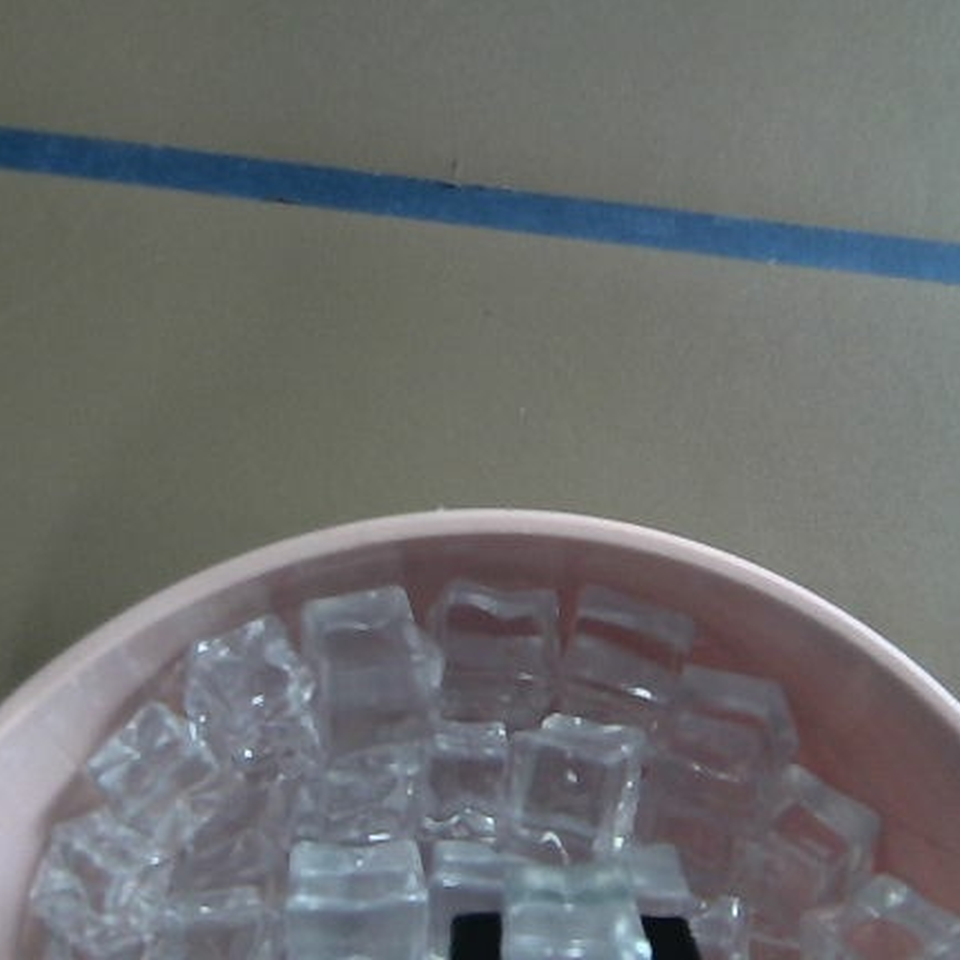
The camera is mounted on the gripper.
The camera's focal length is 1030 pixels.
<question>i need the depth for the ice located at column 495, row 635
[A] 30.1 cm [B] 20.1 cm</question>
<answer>B</answer>
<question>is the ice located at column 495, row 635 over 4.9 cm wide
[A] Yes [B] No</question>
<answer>B</answer>
